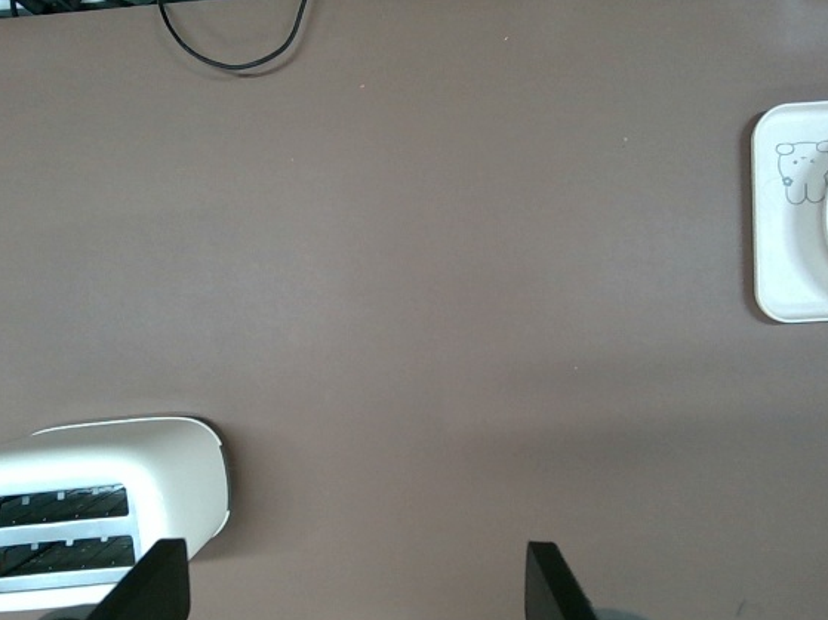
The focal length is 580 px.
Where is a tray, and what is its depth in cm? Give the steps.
Location: (787, 236)
Endpoints: (807, 102), (807, 320)
Apparent span = 320 - 102 = 218 px
Real span ≈ 22.0 cm
Distance = focal length × real span / apparent span = 580 × 22.0 / 218 = 58.5 cm
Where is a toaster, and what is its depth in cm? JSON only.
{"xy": [76, 508], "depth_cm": 49.3}
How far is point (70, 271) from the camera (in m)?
0.608
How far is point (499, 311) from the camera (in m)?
0.600
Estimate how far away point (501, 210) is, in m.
0.595
